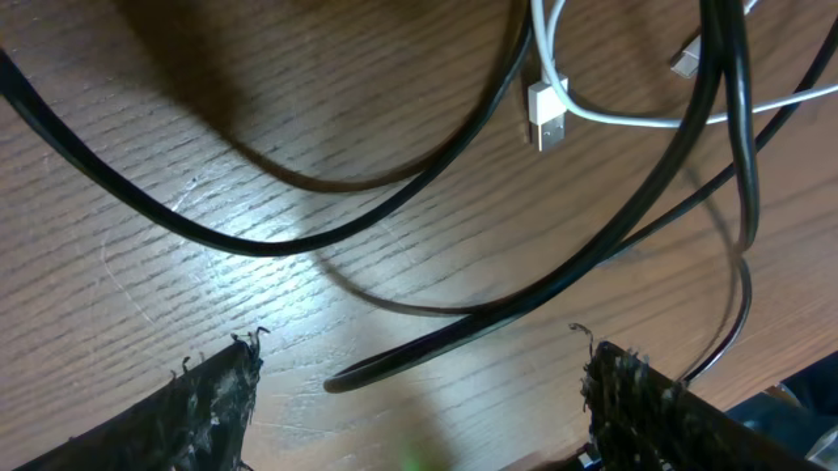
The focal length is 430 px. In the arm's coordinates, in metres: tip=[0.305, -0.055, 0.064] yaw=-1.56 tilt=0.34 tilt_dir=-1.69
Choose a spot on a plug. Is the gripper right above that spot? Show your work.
Plug: pixel (547, 110)
Where the gripper would land: (347, 238)
Offset right in the image ≈ 0.075 m
Offset up in the image ≈ 0.044 m
Image right, in the arm's axes = (cos(yaw), sin(yaw)) = (cos(-1.56), sin(-1.56)) = (0.011, -1.000)
Image up, in the arm's axes = (-sin(yaw), cos(yaw)) = (1.000, 0.011)
Move = offset right * image right + offset up * image up = 0.075 * (0.011, -1.000) + 0.044 * (1.000, 0.011) = (0.045, -0.075) m
New position = tip + move = (0.305, -0.055) + (0.045, -0.075) = (0.350, -0.130) m
Length of the move = sqrt(0.045^2 + (-0.075)^2) = 0.087 m
Lined up (within 0.02 m)? 0.087 >= 0.02, so no
